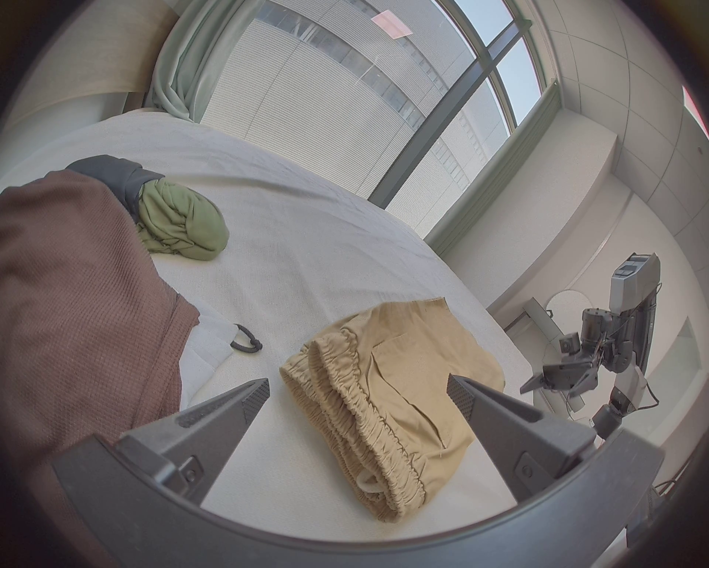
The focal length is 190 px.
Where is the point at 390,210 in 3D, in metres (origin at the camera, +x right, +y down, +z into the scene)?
(0.299, -0.606, 1.505)

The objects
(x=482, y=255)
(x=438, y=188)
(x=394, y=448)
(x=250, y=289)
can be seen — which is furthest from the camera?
(x=482, y=255)

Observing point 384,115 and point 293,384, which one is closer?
point 293,384

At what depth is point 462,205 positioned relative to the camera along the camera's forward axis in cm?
157.1

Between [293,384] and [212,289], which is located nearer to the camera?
[293,384]

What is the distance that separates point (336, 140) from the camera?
105.2 centimetres

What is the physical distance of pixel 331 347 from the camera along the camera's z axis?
117 millimetres

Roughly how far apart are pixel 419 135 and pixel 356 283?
147.8 cm

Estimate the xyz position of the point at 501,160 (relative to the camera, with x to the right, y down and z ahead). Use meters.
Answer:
(1.385, -1.168, 1.317)

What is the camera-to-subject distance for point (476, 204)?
1.618m

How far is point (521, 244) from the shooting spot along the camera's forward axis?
148.7 centimetres

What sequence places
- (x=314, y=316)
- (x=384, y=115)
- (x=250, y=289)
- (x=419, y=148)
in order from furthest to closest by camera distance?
(x=419, y=148) → (x=384, y=115) → (x=314, y=316) → (x=250, y=289)

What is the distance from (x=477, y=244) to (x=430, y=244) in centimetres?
56.1

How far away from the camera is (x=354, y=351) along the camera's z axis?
0.432 feet

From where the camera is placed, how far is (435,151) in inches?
49.16

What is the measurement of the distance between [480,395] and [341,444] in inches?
4.11

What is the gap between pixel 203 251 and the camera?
6.81 inches

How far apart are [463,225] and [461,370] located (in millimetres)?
1902

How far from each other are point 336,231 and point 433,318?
30.5 cm

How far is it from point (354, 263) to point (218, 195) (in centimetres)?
28.6

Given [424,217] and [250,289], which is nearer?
[250,289]

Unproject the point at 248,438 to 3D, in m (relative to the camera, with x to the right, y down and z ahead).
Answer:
(-0.073, 0.106, 0.098)

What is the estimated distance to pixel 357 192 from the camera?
4.619 ft
